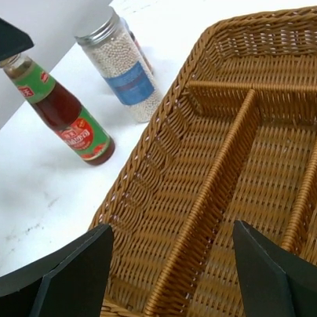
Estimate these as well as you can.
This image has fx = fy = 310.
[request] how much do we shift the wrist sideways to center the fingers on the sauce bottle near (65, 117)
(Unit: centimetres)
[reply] 14.0 centimetres left.
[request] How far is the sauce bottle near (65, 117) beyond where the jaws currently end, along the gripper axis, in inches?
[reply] About 9.3 inches.
